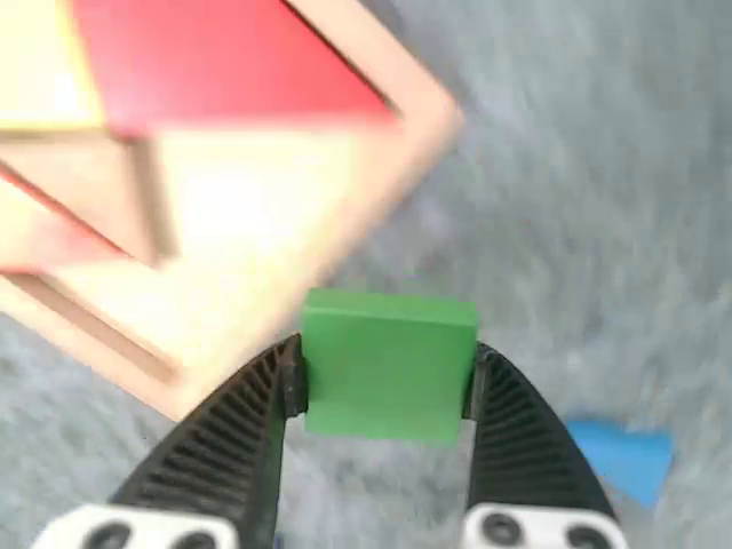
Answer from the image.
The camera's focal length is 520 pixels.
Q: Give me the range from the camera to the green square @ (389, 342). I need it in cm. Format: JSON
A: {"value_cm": 11.6}
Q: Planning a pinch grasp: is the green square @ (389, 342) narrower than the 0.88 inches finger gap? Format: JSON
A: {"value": false}
